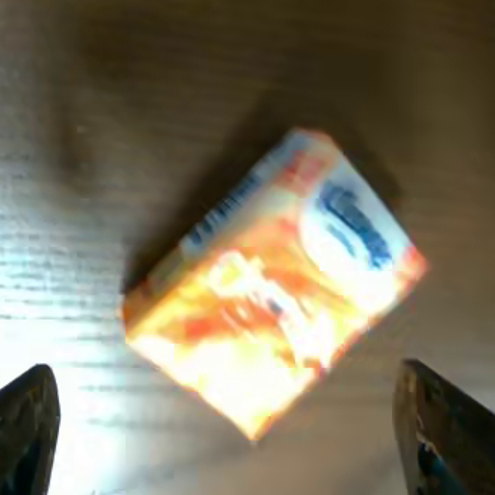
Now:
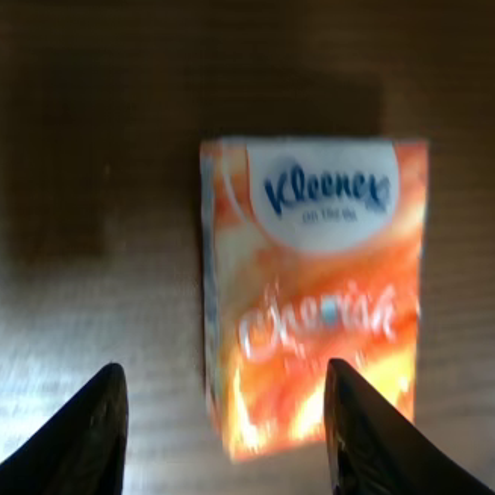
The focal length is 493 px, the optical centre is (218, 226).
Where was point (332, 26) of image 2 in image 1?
[307, 20]
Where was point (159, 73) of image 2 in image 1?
[136, 42]
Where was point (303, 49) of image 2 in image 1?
[276, 38]
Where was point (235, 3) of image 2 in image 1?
out of view
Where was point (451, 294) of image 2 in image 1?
hidden
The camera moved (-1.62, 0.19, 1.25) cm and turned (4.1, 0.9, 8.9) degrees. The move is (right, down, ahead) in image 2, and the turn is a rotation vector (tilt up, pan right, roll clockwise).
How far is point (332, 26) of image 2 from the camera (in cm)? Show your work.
In image 1: (307, 20)
Lens distortion: small
Without the rotation = (307, 20) rotated by (-4.1, -0.9, -8.9) degrees = (267, 50)
Disparity in x = 267 - 332 = -65 px
Pixels from centre = 267 - 218 = 49 px
Depth = (focal length * move right - pixels from centre * move ahead) / disparity = (493 * (-1.62) - 49 * 1.25) / (-65) = (-798.66 - 61.25) / (-65) = -859.91 / (-65) = 13.2 cm
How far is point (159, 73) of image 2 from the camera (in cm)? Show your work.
In image 1: (136, 42)
Lens distortion: small
Without the rotation = (136, 42) rotated by (-4.1, -0.9, -8.9) degrees = (106, 96)
Disparity in x = 106 - 159 = -53 px
Pixels from centre = 106 - 218 = -112 px
Depth = (focal length * move right - pixels from centre * move ahead) / disparity = (493 * (-1.62) - (-112) * 1.25) / (-53) = (-798.66 - (-140)) / (-53) = -658.66 / (-53) = 12.4 cm
